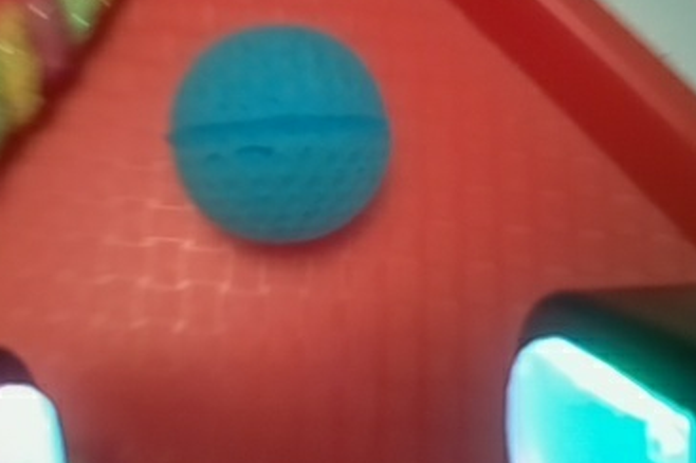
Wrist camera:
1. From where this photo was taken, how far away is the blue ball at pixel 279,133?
About 10.0 centimetres.
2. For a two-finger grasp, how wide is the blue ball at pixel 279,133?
About 3.8 centimetres.
